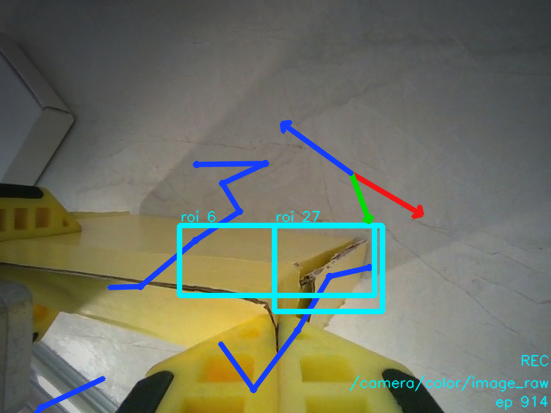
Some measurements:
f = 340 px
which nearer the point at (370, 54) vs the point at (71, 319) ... the point at (370, 54)
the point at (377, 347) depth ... 223 mm
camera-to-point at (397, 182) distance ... 216 mm
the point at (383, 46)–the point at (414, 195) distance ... 98 mm
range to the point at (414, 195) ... 212 mm
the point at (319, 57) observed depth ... 234 mm
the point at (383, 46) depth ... 218 mm
